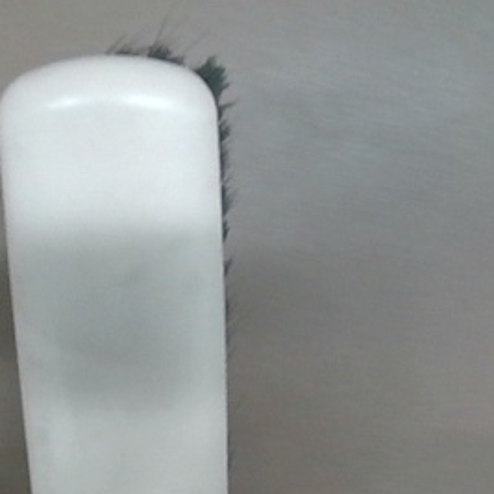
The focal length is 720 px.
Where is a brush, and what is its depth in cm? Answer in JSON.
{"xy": [113, 167], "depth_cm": 11.9}
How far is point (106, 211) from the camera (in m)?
0.120
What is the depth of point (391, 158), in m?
0.204
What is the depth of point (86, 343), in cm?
12.4
